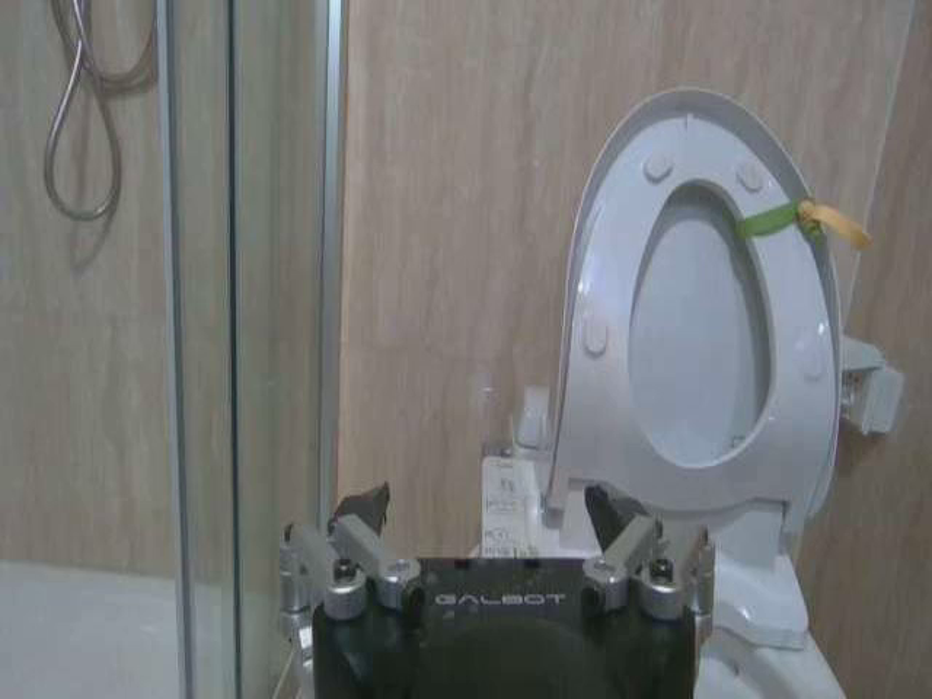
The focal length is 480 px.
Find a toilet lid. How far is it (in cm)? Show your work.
Position in the image: (701, 396)
Endpoints: (567, 294), (838, 318)
Span in the image = sqrt((838 - 567)**2 + (318 - 294)**2) = 272 px
Physical span ~ 37.7 cm
Distance = focal length * physical span / span in the image = 480 * 37.7 / 272 = 66.5 cm
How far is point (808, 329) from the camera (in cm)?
65.0
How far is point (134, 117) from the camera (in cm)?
93.2
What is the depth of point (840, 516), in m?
1.003
